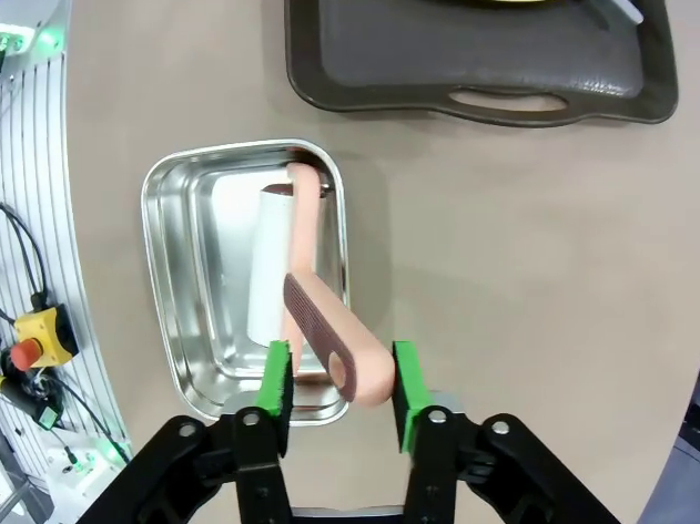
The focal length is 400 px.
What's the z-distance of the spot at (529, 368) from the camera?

It's roughly 294 millimetres from the lens.

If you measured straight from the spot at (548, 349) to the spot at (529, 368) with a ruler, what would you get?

Looks like 22 millimetres.

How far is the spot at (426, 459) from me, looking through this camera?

Its depth is about 87 millimetres.

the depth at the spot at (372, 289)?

Depth: 288 millimetres.

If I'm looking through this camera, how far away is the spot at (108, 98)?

The spot at (108, 98) sits about 267 millimetres away.

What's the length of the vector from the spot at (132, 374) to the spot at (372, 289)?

235 millimetres

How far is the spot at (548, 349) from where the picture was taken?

Close to 289 millimetres.

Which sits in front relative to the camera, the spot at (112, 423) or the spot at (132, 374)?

The spot at (132, 374) is in front.

